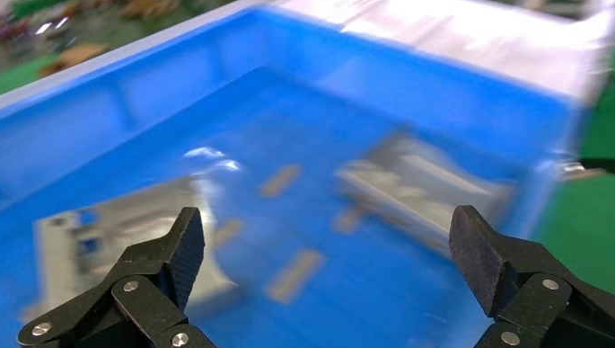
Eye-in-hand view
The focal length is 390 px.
What's the distance to point (285, 144) from the camera position, in millimeters?

406

Please verify whether the lens is less than 300 mm from point (292, 139).

no

Please report the distance between the lens and point (50, 18). Answer in millimeters.

3920

From this vantage point, how far off is point (352, 342), in millimeters?

249

